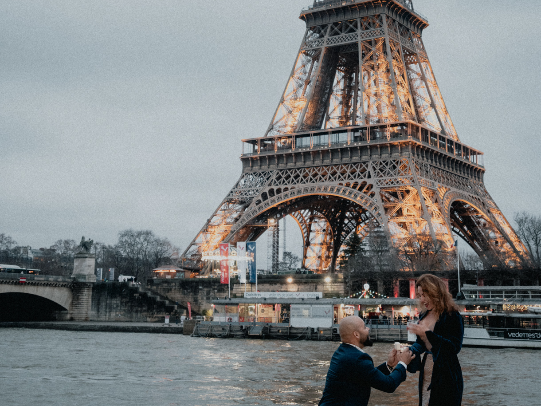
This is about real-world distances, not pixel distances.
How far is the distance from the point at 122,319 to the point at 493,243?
36.3 meters

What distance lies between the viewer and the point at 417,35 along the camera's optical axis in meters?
69.2

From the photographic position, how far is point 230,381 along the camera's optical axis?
2126cm

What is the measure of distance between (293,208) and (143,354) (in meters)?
35.1

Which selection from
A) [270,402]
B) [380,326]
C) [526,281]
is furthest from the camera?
[526,281]

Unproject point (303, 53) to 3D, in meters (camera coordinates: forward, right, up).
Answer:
(67.41, 3.09, 13.99)

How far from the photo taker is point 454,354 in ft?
21.0

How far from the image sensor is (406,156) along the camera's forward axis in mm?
57516

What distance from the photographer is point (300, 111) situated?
6426 cm

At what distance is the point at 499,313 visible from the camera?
46.1 metres

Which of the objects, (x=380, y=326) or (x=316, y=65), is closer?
(x=380, y=326)

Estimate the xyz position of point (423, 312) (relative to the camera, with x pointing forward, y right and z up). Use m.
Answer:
(6.60, 1.40, -1.00)

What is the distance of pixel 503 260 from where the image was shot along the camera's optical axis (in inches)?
2495

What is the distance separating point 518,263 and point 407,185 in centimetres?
1392

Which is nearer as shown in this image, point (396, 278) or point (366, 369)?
point (366, 369)

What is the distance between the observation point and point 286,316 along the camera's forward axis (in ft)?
189

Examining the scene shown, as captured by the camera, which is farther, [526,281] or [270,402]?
[526,281]

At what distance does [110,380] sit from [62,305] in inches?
2008

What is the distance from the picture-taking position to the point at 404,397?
707 inches

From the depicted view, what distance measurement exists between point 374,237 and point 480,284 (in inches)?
462

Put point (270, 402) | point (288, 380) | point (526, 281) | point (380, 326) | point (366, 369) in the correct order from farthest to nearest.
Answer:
1. point (526, 281)
2. point (380, 326)
3. point (288, 380)
4. point (270, 402)
5. point (366, 369)

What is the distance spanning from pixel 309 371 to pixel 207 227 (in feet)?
135

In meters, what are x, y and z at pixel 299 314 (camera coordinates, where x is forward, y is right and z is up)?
(55.30, 2.27, -8.56)
